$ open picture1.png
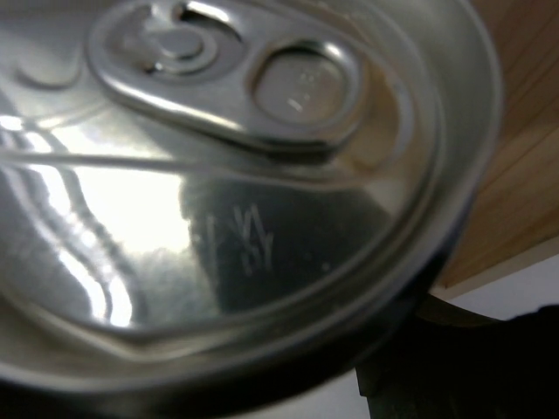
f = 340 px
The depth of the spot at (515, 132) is 17.5 centimeters.
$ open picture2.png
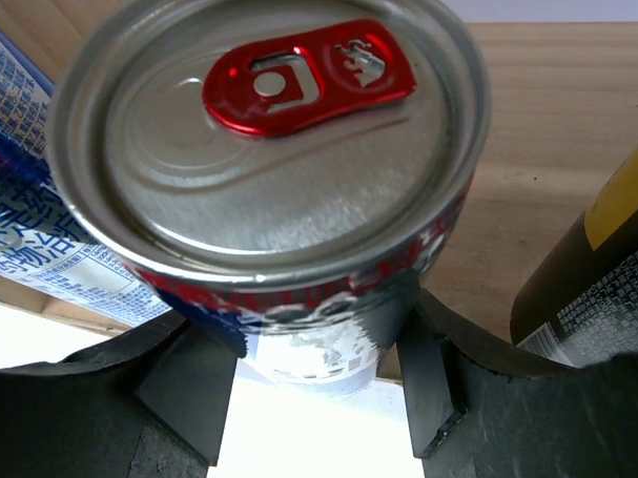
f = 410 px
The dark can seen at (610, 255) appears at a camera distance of 8.1 centimeters.
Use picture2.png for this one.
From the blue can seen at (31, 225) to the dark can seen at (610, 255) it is 13.2 centimeters.
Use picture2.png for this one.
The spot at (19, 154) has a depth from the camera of 9.6 centimeters.
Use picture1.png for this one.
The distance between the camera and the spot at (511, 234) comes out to 16.9 centimeters.
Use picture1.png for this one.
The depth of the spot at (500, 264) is 17.9 centimeters.
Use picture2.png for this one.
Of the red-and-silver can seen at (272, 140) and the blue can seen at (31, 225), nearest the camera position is the red-and-silver can.
